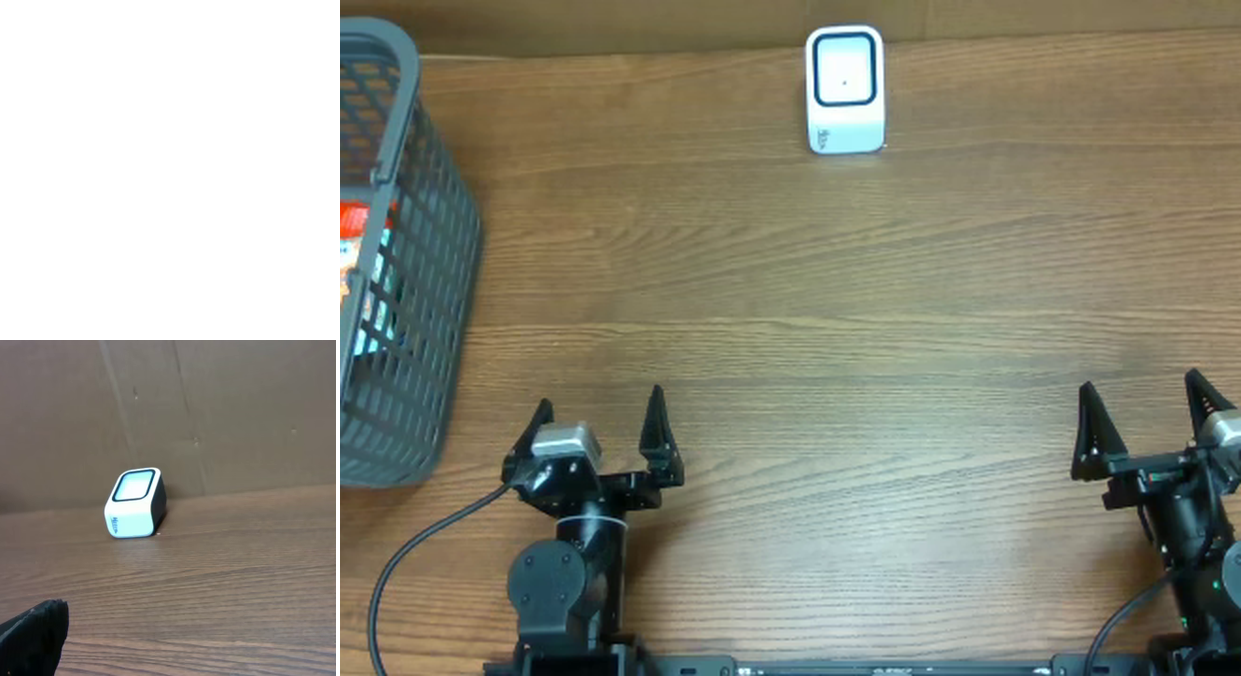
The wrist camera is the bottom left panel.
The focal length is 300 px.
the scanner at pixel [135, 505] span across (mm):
110
